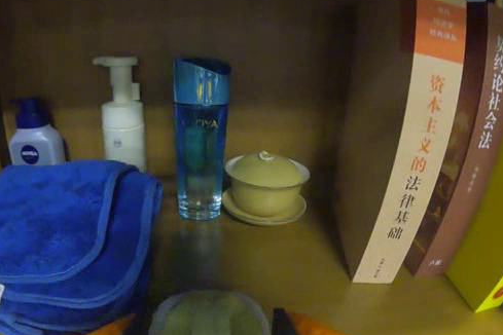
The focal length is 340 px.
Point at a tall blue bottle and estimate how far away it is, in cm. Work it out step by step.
Position in the image: (200, 138)
Opposite edges: (175, 139), (225, 140)
Size in pixels = √((225 - 175)² + (140 - 139)²) = 50 px
Physical size ≈ 5.0 cm
Distance = focal length · physical size / size in pixels = 340 · 5.0 / 50 = 34.0 cm
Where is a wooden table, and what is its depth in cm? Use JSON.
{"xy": [320, 276], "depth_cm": 27.6}
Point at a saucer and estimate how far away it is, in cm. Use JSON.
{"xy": [265, 218], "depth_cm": 34.5}
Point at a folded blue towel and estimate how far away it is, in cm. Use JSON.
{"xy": [47, 246], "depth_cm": 20.7}
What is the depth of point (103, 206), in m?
0.23
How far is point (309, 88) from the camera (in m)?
0.36
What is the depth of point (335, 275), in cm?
27.6
